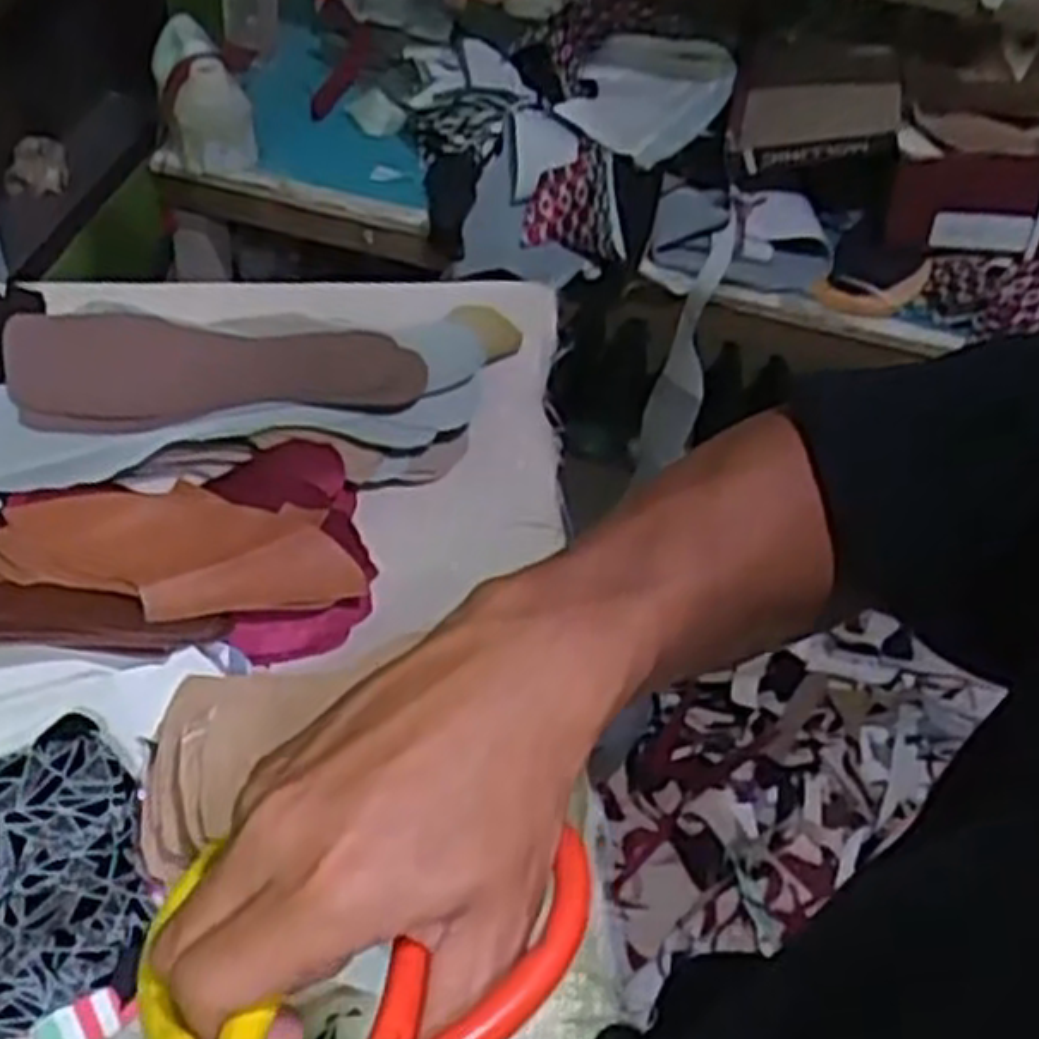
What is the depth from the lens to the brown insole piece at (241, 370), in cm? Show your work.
Edge pixels: (4, 370), (427, 370)
Actual span across the view ~ 26.9 cm
Span in the image = 427 - 4 = 423 px
Focal length ~ 1240 px
Distance = focal length * actual span / span in the image = 1240 * 26.9 / 423 = 78.9 cm
